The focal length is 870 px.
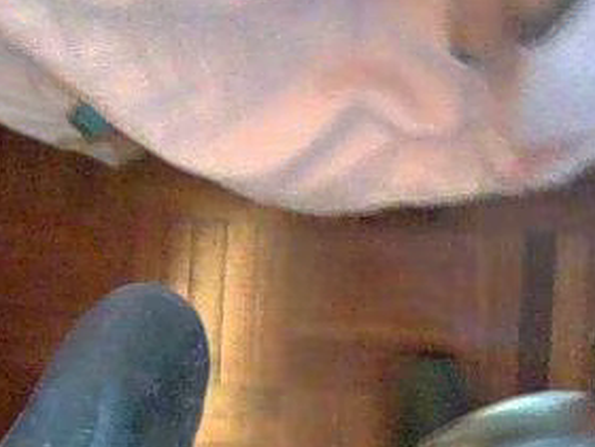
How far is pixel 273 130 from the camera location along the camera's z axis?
357 mm

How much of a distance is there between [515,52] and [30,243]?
1.748 ft

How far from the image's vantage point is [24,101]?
1.184 ft

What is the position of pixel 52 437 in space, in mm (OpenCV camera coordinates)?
(-20, 17, 68)

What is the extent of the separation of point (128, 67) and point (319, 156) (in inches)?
4.06

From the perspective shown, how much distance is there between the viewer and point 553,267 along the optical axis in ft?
2.114

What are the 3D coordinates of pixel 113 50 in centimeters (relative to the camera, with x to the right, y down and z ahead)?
(-6.1, -5.7, 29.4)

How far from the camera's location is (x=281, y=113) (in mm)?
348

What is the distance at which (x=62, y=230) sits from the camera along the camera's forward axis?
0.688m

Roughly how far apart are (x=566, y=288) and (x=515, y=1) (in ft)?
1.512

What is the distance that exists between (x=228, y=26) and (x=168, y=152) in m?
0.086

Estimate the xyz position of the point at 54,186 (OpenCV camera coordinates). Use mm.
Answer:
(-192, -28, 689)

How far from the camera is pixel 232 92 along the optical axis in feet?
1.088

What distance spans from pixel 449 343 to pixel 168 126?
37.4cm

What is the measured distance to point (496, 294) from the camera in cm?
64.8

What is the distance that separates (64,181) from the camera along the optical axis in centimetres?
68.8

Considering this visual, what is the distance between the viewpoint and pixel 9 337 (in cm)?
69.3
